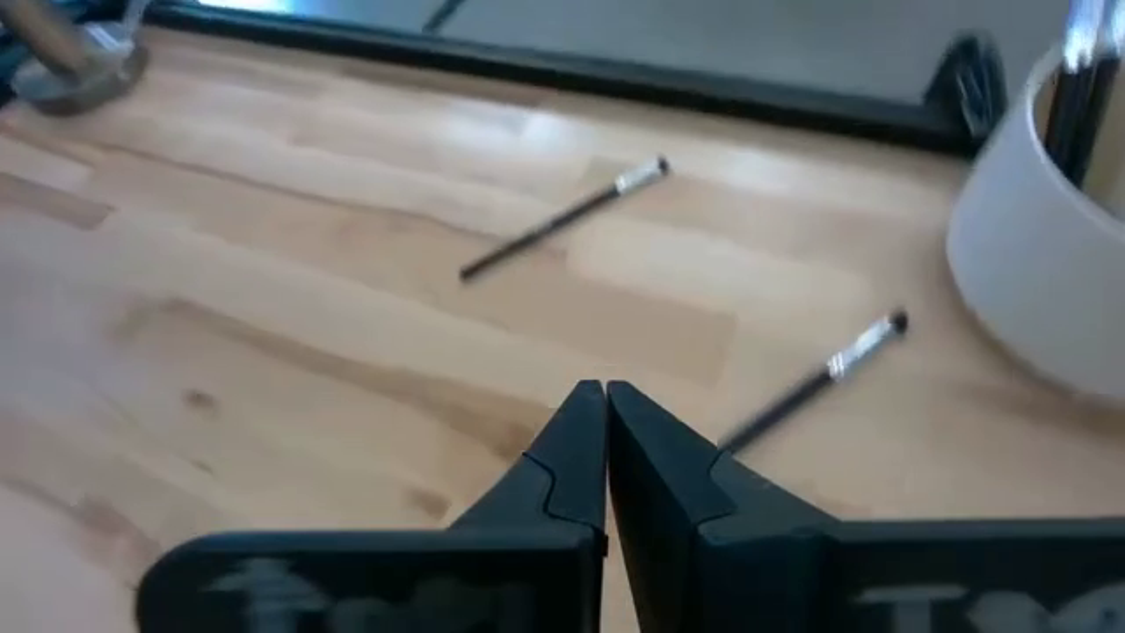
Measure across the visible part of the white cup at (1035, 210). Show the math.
Real size ≈ 12.0 cm
Opposite edges: (1035, 69), (1035, 368)
Size in pixels = 368 - 69 = 299 px
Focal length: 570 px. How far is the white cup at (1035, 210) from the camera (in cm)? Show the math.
Depth = focal length × real size / size in pixels = 570 × 12.0 / 299 = 22.9 cm
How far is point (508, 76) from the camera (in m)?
0.405
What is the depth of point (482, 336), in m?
0.298
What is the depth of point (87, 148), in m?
0.434
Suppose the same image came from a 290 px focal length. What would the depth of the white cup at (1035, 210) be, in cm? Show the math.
Depth = focal length × real size / size in pixels = 290 × 12.0 / 299 = 11.6 cm
